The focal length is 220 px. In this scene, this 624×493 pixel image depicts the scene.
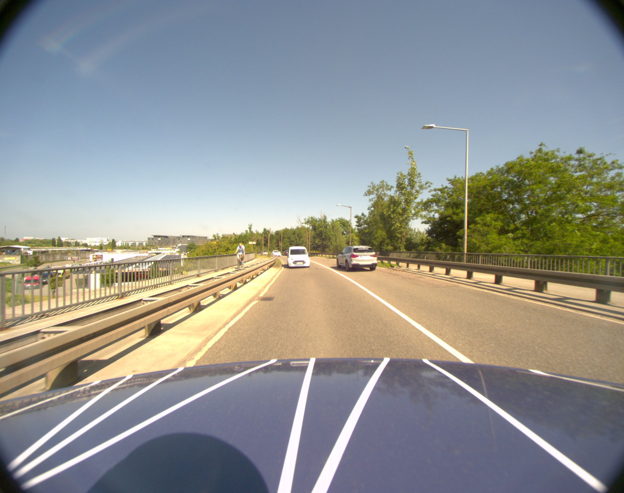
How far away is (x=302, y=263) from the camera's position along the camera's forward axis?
17.5 metres

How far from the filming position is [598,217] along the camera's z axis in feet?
49.0

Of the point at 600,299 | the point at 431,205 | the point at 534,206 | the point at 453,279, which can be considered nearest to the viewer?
the point at 600,299

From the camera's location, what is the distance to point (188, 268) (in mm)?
9777

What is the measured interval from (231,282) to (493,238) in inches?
549

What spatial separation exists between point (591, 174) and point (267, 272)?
21691mm

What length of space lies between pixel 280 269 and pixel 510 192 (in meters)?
17.2

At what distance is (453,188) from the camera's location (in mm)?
25680

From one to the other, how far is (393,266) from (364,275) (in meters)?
4.18

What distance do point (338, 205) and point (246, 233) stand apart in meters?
41.1

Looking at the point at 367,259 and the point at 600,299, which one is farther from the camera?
the point at 367,259

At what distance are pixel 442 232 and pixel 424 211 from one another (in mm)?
2626

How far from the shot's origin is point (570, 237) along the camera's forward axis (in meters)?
11.6

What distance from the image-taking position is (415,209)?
2529 centimetres

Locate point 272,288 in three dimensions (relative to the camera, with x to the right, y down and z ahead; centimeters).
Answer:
(-171, 164, 912)

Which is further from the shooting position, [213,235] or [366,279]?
[213,235]

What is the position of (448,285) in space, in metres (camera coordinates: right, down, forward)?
(5.51, 1.47, 8.91)

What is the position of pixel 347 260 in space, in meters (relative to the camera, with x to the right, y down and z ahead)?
(2.19, 0.72, 13.79)

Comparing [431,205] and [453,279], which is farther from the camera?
[431,205]

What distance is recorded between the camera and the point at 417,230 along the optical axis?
66.1 metres

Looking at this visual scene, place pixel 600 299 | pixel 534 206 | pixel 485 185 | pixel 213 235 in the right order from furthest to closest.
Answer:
pixel 213 235, pixel 485 185, pixel 534 206, pixel 600 299

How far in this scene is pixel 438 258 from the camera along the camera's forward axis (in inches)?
668

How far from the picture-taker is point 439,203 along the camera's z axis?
22324 millimetres
